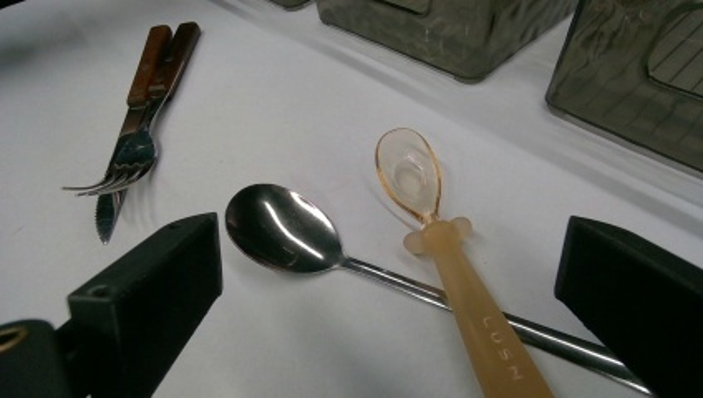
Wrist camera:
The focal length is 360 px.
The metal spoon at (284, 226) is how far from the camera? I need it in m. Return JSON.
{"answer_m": 0.147}
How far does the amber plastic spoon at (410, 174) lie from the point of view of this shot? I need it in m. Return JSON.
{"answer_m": 0.172}
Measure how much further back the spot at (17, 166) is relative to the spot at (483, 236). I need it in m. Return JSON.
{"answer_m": 0.073}
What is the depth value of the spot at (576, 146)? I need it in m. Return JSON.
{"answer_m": 0.169}
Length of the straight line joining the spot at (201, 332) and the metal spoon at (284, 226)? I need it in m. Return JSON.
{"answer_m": 0.051}
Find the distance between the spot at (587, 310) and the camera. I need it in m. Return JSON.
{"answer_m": 0.080}
